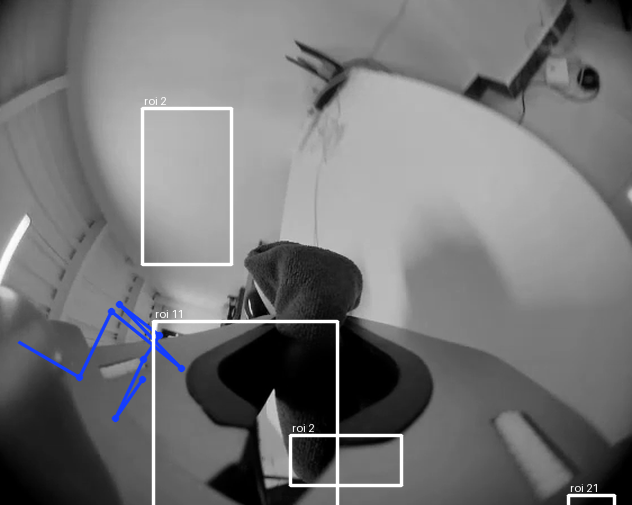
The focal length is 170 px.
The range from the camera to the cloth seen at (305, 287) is 9 cm.
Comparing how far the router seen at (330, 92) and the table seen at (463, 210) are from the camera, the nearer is the table.
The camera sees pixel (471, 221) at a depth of 8 cm.
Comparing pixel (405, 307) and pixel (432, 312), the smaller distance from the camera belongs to pixel (432, 312).
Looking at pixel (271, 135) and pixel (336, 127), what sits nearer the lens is pixel (336, 127).
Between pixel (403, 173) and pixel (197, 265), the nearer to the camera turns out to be pixel (403, 173).
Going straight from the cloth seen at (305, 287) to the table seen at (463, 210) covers 11 cm.
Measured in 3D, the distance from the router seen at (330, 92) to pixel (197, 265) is 246 cm.
